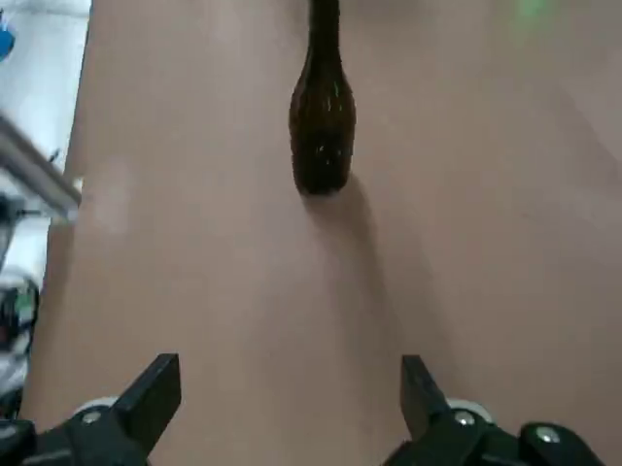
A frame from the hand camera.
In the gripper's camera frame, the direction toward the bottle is up.
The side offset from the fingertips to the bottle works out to 14 millimeters right.
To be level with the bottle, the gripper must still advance 315 millimeters.
